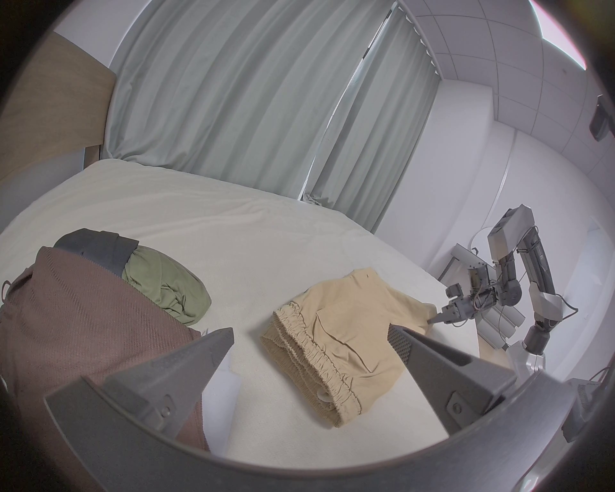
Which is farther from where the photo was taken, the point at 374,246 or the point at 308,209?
the point at 308,209

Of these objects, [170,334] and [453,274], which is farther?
[453,274]

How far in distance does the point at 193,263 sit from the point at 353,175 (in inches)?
66.06

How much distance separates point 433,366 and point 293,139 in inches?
52.11

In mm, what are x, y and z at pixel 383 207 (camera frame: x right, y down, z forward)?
(987, -503, 2011)

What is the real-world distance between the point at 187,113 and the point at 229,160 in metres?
0.396

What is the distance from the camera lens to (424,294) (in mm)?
599

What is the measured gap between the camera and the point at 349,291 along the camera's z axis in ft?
1.151

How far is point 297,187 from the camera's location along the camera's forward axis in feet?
4.366

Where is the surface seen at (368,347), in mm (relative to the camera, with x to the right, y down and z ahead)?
(93, 154, 221)

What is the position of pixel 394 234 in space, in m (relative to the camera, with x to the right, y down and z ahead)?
(1.169, -0.164, 2.084)

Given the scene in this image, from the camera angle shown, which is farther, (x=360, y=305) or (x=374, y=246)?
(x=374, y=246)

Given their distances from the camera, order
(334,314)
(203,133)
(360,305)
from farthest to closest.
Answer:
(203,133) → (360,305) → (334,314)

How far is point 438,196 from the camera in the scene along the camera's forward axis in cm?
170.9

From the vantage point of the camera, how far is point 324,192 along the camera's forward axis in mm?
1486

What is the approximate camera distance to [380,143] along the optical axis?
1513mm

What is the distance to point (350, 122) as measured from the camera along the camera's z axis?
117.8cm

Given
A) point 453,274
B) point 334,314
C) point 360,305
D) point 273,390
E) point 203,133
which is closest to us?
point 273,390

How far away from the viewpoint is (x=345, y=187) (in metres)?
1.669

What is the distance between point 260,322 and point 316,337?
3.47 inches

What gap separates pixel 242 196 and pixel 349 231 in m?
0.668

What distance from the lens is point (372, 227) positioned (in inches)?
87.39

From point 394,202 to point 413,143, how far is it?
0.835 m
